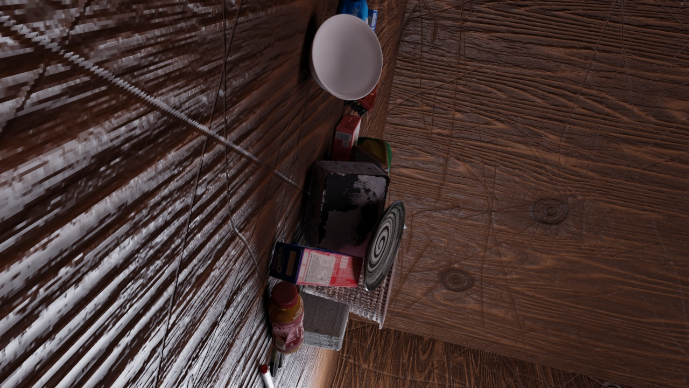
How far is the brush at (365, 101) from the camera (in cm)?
119.5
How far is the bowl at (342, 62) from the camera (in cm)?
71.7
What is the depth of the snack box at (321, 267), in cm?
81.8
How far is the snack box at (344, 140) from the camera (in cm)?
114.7
